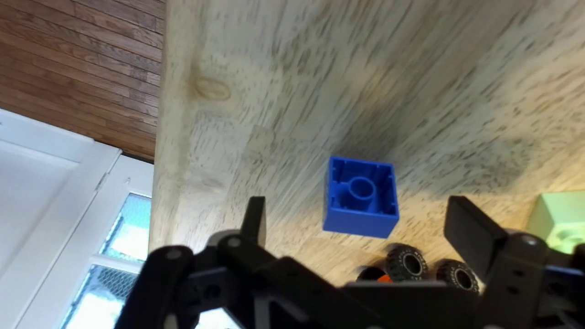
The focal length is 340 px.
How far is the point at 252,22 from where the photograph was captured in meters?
0.115

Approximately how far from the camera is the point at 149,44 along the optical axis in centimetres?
122.4

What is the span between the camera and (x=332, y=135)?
0.154 metres

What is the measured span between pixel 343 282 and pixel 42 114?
6.011 ft

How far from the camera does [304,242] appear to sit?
24.1cm

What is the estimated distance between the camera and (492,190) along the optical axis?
17.4cm

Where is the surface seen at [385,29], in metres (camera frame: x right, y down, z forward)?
(0.031, -0.046, 0.113)

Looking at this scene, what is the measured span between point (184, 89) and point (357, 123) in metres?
0.076

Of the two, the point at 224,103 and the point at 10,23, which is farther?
the point at 10,23

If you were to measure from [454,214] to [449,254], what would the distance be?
0.092 metres

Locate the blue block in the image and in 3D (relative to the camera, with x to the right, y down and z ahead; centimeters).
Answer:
(361, 223), at (2.9, 2.5, 14.9)

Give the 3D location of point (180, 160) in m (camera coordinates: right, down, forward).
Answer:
(-0.062, -0.003, 0.182)

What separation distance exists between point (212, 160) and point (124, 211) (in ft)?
5.418

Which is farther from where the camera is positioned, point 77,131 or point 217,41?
point 77,131

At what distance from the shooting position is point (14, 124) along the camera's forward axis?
1.604 meters

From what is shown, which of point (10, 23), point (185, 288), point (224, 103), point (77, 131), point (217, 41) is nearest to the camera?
point (185, 288)

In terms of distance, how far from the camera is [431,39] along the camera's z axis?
11.4cm

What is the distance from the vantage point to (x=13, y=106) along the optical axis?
1574 mm
